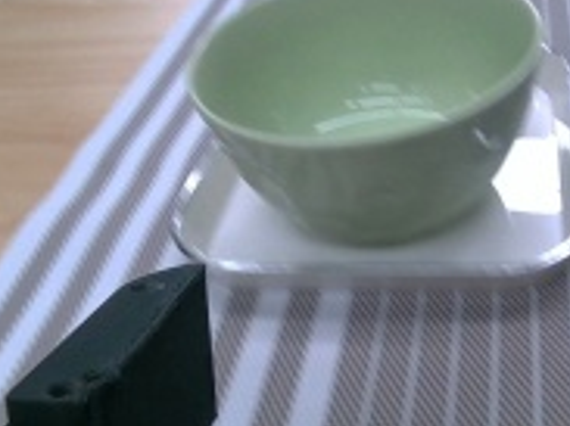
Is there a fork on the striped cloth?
No, no fork is visible.
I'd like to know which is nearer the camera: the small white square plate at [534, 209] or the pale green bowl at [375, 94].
The small white square plate.
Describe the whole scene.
A pale green bowl sits on a white, shiny-rimmed tray with rounded corners. The tray is on a grey and white striped cloth, with a light wooden surface showing at the upper left. A dark gripper finger reaches in from the lower left.
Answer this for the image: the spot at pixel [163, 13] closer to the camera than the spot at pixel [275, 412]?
No.
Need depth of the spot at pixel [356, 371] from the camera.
About 213 millimeters.
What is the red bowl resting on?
The bowl is actually pale green, and it rests on a white tray or plate with a shiny rim.
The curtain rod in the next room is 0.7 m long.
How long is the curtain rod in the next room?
0.7 m
